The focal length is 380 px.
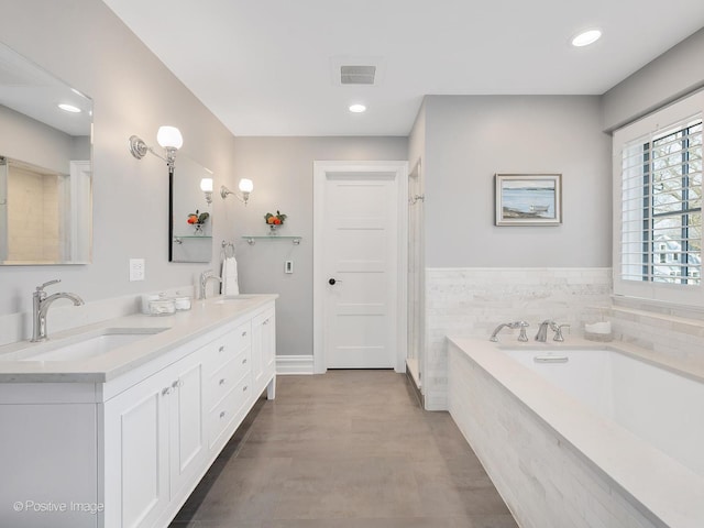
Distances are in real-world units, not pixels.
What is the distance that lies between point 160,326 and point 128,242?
654 millimetres

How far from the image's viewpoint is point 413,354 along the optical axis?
393 centimetres

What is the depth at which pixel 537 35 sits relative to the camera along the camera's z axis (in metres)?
2.16

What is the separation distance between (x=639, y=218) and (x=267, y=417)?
3.02 meters

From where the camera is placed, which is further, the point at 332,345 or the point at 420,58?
the point at 332,345

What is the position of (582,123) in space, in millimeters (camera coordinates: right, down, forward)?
(1764, -1074, 2938)

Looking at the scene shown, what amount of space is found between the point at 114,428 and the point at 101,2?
1.96 metres

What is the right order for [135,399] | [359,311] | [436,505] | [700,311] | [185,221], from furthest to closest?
[359,311], [185,221], [700,311], [436,505], [135,399]

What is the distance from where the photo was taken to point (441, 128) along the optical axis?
2926 mm

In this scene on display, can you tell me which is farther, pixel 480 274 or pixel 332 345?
pixel 332 345

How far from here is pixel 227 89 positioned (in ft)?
9.29

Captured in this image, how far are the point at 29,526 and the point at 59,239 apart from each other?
1056mm

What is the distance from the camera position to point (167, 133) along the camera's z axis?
2279 millimetres

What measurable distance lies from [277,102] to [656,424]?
329cm

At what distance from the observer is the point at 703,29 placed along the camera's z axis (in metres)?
2.07

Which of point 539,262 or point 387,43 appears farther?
point 539,262

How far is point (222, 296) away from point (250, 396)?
992 mm

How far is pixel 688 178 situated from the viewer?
2303mm

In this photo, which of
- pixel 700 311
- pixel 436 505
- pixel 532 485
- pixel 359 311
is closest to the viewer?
pixel 532 485

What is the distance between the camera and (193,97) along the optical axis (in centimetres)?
292

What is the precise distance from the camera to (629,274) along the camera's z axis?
277 cm

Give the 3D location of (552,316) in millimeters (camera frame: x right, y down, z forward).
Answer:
(1544, 402, 2951)

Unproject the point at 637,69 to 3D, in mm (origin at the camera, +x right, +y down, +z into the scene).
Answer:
(1895, -1289, 2547)
